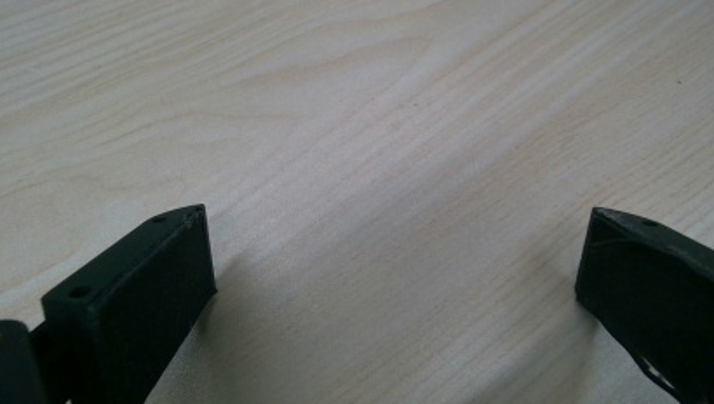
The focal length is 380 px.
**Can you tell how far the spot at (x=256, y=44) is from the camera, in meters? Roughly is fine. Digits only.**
0.14

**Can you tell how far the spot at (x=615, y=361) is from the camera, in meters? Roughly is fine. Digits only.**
0.09

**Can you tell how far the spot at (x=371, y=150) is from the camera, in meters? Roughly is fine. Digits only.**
0.12

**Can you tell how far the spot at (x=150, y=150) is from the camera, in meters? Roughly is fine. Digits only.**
0.12

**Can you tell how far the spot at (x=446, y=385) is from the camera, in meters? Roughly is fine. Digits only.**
0.09

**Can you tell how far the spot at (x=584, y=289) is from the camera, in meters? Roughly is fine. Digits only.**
0.09

